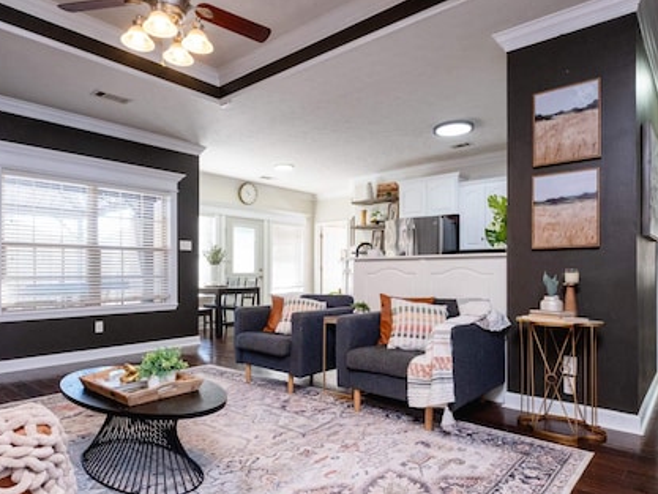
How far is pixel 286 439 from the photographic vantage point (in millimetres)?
2499

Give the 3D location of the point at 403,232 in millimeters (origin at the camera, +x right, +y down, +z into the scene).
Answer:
(1050, -184, 6417)

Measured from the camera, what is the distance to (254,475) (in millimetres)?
2056

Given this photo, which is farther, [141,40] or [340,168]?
[340,168]

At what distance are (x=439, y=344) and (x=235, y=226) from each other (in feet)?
19.3

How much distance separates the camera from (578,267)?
9.40 feet

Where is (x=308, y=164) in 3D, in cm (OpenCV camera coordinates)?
(-31, -121, 684)

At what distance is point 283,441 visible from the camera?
2.48m

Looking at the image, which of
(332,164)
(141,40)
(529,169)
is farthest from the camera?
(332,164)

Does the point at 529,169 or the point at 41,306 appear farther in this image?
the point at 41,306

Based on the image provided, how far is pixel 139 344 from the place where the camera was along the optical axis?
5.22 metres

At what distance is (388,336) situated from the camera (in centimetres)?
326

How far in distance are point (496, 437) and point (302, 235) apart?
689cm

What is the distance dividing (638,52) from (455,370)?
7.24 feet

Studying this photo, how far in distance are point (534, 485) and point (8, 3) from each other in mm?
4248

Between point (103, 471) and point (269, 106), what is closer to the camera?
point (103, 471)

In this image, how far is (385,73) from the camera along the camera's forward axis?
3.79 metres

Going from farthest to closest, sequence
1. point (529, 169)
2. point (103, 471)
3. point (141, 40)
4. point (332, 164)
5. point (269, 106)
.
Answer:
point (332, 164)
point (269, 106)
point (529, 169)
point (141, 40)
point (103, 471)

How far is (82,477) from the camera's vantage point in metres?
2.03

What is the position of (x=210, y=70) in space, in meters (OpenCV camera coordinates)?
(-1.09, -1.61, 4.28)

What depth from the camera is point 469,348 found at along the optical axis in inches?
109

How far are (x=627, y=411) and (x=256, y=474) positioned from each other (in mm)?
2220

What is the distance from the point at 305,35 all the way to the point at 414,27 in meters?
0.94
